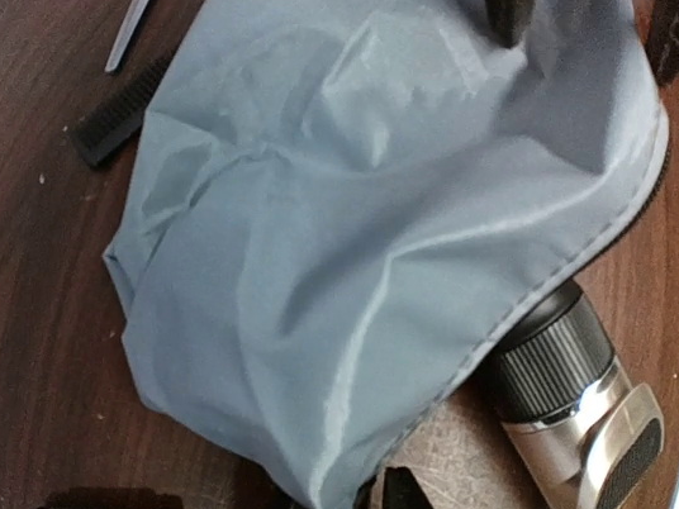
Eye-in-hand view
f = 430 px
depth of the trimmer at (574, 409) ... 4 inches.
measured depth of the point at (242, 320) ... 3 inches.
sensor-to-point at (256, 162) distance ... 4 inches.
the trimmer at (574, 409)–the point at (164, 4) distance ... 8 inches.
